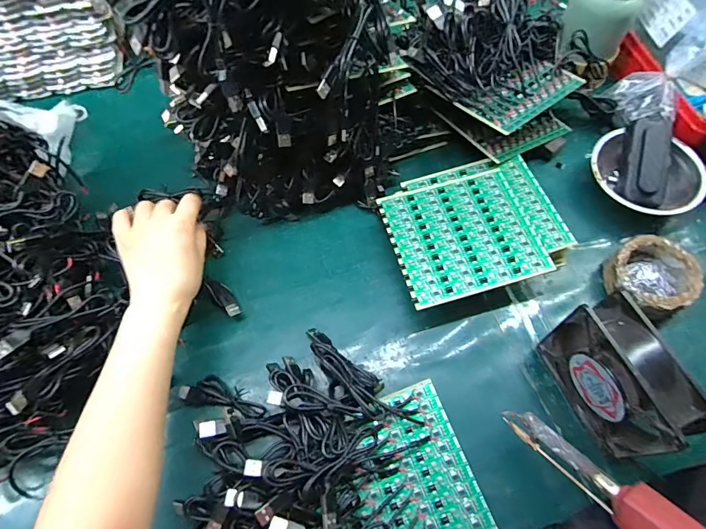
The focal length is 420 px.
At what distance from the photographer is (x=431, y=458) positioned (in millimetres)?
393

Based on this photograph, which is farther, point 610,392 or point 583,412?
point 583,412

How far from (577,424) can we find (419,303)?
0.635 ft

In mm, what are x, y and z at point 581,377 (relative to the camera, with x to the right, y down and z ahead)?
(209, 104, 373)

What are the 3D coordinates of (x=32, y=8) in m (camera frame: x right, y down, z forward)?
(-0.420, -0.337, 0.573)

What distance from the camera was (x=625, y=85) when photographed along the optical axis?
532 millimetres

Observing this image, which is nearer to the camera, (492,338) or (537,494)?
(537,494)

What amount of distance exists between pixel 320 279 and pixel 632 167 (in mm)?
401

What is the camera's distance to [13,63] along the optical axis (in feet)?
2.00

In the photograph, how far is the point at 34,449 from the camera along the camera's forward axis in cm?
38.1

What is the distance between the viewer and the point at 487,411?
41.6cm

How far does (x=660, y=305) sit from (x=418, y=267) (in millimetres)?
251

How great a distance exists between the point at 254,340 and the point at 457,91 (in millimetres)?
373

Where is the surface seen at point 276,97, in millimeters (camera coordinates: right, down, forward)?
(-72, -159, 401)

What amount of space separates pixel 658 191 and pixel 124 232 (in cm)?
59.5

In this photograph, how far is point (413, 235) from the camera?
461 millimetres

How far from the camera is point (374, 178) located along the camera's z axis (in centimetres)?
50.6

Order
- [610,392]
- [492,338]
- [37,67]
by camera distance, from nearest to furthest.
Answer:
1. [610,392]
2. [492,338]
3. [37,67]

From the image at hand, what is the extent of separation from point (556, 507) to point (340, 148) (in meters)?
0.41

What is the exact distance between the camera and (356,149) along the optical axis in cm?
47.5

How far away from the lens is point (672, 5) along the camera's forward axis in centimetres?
50.0

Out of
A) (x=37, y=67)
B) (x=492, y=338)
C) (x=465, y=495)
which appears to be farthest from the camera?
(x=37, y=67)

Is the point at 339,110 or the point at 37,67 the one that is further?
the point at 37,67
